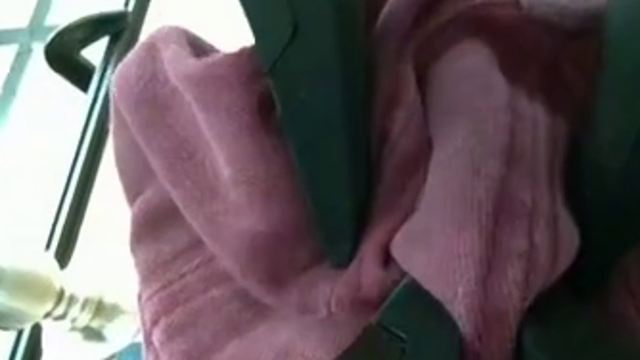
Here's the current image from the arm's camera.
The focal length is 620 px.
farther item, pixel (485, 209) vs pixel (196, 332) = pixel (196, 332)
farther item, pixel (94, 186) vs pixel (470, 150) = pixel (94, 186)
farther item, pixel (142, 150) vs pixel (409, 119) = pixel (142, 150)
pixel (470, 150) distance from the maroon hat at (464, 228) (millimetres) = 14
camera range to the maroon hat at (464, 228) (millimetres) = 89
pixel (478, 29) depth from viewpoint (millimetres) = 107
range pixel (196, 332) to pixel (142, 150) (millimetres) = 36
